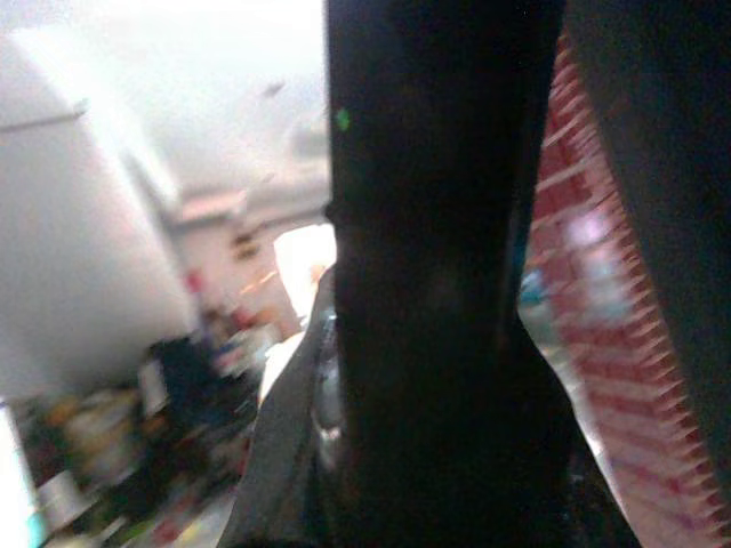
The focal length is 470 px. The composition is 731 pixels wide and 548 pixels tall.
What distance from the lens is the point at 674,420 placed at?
541 mm

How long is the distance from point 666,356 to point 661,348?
0.011 m

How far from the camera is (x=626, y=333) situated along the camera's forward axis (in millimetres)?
568

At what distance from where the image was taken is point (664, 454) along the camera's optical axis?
564 mm

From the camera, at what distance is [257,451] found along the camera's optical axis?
0.198 ft

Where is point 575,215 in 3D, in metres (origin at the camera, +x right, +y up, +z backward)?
(0.272, 0.077, -0.616)

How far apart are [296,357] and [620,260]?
0.583m

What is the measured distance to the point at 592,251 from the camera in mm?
603

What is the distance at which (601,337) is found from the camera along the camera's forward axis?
2.019 feet

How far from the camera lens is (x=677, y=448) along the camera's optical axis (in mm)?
542

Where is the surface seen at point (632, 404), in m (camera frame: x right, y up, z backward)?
(0.336, -0.169, -0.592)

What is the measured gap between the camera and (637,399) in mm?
579

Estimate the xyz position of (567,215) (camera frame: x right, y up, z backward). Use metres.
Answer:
(0.266, 0.078, -0.627)

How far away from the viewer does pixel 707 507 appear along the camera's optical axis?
53.7cm
